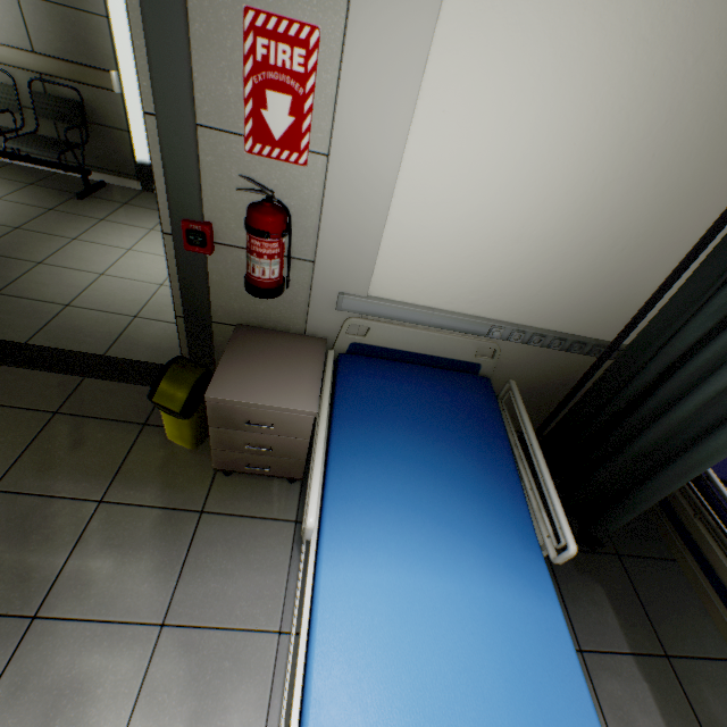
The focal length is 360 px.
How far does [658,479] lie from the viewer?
1697 mm

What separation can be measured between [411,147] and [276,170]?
0.58 metres

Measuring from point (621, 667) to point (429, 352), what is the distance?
6.07ft

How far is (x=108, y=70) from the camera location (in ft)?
12.5

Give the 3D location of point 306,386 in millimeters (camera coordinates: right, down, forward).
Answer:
(-284, 115, 1799)

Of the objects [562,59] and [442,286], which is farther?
[442,286]

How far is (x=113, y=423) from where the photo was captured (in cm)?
220

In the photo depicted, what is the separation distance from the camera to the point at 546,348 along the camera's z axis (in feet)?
6.98

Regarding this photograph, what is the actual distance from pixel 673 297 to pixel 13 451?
11.5 feet

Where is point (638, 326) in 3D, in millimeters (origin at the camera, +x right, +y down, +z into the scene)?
(1581, -212, 2086)

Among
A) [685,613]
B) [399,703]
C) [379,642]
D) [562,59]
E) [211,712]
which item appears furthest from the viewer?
[685,613]

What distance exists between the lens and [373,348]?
215 centimetres

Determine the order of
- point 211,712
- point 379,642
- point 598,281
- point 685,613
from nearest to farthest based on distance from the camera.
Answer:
point 379,642 < point 211,712 < point 598,281 < point 685,613

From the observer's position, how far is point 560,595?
201cm

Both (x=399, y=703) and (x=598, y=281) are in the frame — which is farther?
(x=598, y=281)

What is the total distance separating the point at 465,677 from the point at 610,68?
2173mm

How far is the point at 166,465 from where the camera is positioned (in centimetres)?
208

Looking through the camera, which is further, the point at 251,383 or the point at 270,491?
the point at 270,491

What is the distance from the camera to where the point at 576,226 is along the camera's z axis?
171cm

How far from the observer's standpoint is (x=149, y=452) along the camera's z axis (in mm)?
2111

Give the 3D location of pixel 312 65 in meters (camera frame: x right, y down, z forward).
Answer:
(-0.18, -1.08, 1.32)

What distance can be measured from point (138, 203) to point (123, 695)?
467 centimetres

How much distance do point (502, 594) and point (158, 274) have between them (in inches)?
142
